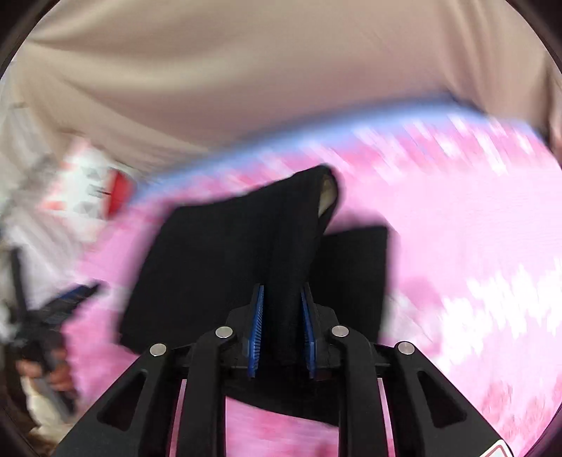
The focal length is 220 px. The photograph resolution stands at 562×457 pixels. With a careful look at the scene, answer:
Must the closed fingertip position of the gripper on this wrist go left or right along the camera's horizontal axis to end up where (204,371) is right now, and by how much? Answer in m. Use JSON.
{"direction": "left", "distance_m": 0.025}

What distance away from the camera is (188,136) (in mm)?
468

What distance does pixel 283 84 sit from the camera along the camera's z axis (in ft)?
1.066

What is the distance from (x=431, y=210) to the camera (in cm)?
21.2

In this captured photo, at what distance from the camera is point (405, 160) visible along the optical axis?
0.272m

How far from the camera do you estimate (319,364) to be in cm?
6.2

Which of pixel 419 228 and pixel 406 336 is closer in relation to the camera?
pixel 406 336

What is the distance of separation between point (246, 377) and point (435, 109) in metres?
0.517

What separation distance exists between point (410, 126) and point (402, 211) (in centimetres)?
21.0

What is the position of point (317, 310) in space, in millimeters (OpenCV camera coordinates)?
(15, 34, 91)

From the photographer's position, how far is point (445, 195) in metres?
0.212

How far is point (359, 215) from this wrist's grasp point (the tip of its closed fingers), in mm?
162

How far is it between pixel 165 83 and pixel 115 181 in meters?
0.471

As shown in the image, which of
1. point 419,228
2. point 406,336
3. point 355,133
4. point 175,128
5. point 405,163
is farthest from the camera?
point 175,128

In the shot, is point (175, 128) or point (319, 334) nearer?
point (319, 334)

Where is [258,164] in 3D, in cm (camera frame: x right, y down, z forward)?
(-4.8, -13.9, 40.9)

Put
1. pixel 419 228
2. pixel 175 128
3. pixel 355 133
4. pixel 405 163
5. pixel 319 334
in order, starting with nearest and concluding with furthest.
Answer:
pixel 319 334 → pixel 419 228 → pixel 405 163 → pixel 355 133 → pixel 175 128

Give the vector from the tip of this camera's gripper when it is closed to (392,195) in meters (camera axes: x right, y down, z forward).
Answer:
(0.139, -0.087, 0.118)

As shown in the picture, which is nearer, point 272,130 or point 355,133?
point 355,133

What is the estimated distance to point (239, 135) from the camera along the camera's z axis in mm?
472

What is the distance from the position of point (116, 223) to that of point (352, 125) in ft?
2.262

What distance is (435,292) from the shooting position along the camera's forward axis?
0.525 feet

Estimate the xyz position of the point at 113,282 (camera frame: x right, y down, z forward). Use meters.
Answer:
(-0.332, 0.094, 0.321)

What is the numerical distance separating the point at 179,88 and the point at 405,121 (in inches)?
17.60

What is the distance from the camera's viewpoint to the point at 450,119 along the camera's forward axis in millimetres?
281

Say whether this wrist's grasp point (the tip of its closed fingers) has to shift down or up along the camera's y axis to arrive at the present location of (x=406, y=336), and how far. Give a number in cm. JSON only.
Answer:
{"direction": "down", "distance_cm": 5.1}

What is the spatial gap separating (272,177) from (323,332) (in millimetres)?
321
